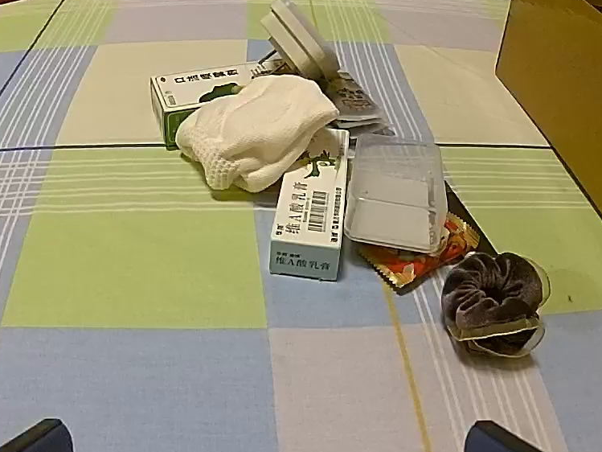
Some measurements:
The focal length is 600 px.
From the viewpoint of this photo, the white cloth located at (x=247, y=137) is 14.3 inches away.
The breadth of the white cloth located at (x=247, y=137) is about 3.6 inches.
